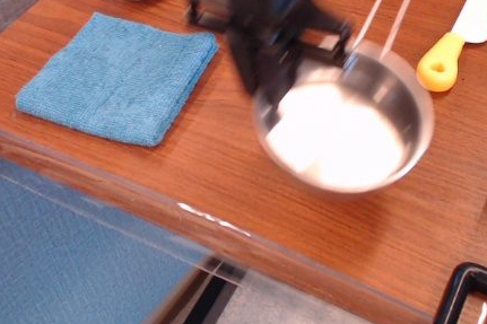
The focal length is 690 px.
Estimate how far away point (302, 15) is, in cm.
35.3
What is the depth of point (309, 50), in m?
0.36
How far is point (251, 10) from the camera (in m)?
0.35
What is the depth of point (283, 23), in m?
0.35
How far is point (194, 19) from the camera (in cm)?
39.2
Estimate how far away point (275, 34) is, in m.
0.37
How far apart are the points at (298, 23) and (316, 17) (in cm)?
1.0
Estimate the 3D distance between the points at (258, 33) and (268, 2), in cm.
3.3
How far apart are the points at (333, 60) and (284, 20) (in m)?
0.03
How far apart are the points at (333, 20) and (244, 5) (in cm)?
4.7
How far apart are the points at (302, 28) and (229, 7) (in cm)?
4.3
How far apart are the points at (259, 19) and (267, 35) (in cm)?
2.0
